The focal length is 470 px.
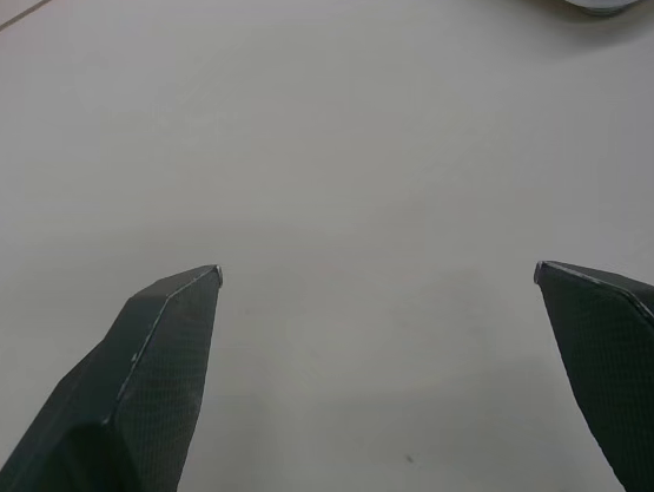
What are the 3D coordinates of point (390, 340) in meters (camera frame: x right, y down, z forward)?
(0.016, 0.023, 0.115)

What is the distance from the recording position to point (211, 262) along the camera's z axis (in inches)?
5.41

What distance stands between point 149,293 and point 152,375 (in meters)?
0.016

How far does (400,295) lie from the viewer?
120mm

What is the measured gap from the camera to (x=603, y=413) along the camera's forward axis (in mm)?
77

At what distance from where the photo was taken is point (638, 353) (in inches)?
2.68

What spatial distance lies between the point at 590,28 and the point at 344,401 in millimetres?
155

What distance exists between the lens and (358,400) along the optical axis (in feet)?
0.355

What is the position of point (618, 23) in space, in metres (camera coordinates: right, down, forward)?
(0.102, -0.078, 0.161)

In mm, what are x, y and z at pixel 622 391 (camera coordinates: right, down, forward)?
(46, 23, 72)

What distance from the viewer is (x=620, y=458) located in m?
0.073

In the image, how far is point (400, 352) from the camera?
112mm

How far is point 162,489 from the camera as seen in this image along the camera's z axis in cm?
6.6

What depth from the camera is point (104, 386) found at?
2.32 inches
